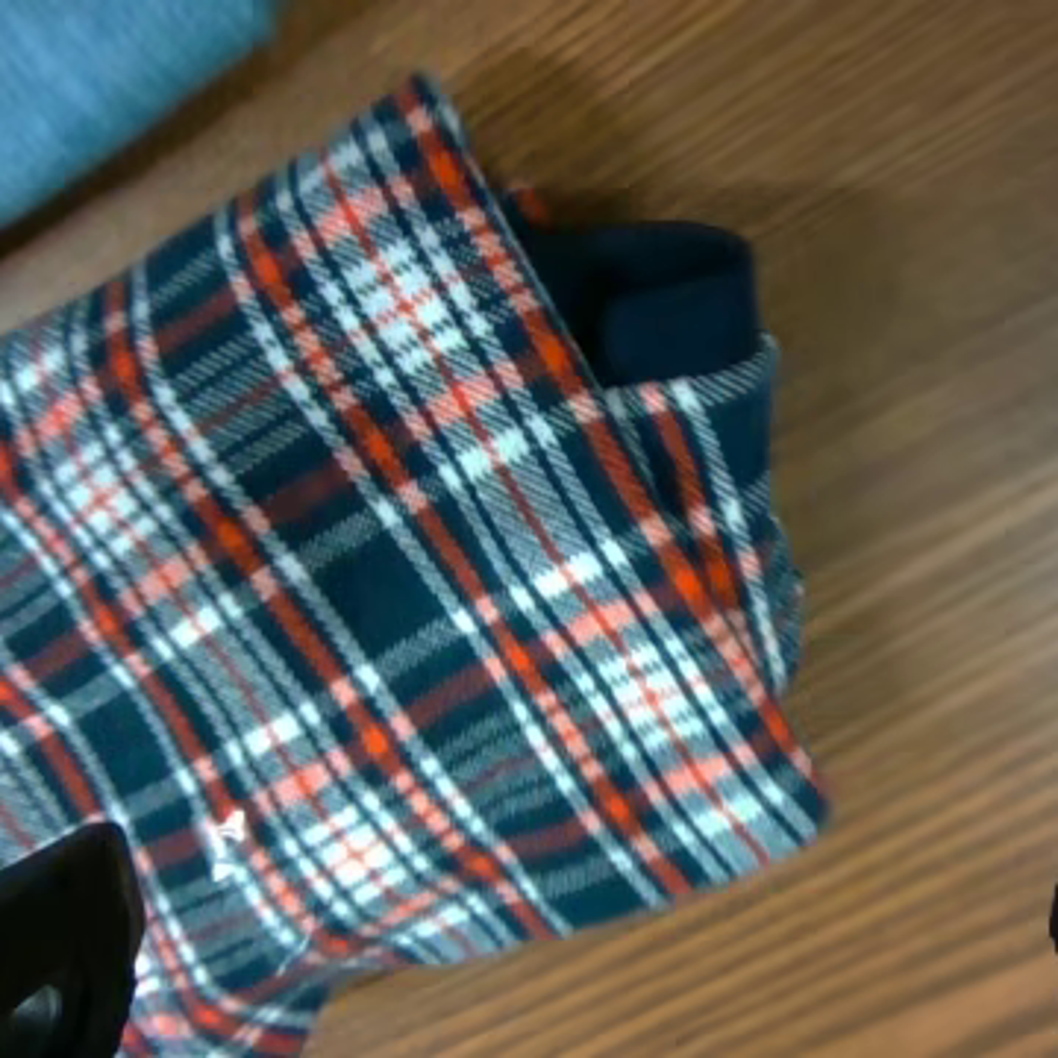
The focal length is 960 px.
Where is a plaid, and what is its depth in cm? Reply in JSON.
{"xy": [286, 574], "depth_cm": 19.3}
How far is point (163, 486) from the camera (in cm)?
19.3
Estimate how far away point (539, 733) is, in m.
0.195
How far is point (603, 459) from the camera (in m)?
0.179
